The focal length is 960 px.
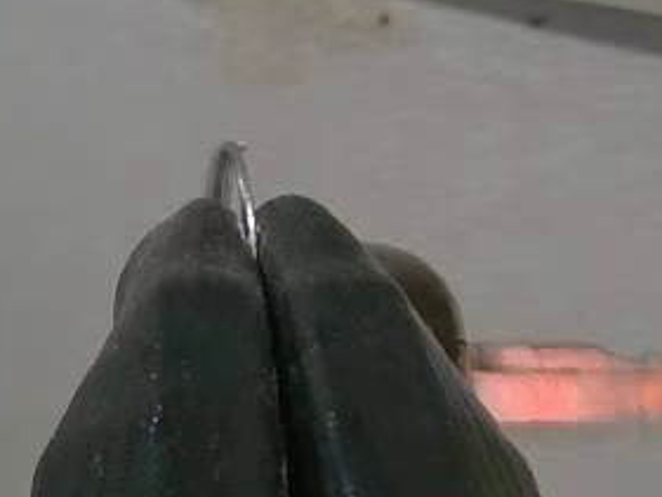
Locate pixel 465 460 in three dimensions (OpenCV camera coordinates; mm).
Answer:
(8, 14, 65)

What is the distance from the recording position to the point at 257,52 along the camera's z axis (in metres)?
0.370

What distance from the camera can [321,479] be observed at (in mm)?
63

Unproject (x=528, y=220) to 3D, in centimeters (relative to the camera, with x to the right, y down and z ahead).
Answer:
(6.6, -1.0, 34.0)

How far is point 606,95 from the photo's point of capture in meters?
0.315

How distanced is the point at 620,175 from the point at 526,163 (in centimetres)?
3.0

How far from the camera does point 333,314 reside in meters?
0.073

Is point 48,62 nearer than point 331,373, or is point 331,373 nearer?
point 331,373

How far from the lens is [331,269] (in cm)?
7.9

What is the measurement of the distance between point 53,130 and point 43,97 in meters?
0.016

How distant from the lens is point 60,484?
0.061 metres

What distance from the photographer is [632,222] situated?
32.4 cm

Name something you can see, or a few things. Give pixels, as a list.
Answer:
- thin metal key ring (229, 177)

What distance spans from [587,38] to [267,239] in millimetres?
249

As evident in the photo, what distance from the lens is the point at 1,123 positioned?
17.84 inches

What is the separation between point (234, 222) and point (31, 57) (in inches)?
14.68

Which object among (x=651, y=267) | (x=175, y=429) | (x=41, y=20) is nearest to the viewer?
(x=175, y=429)

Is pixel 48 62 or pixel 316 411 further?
pixel 48 62
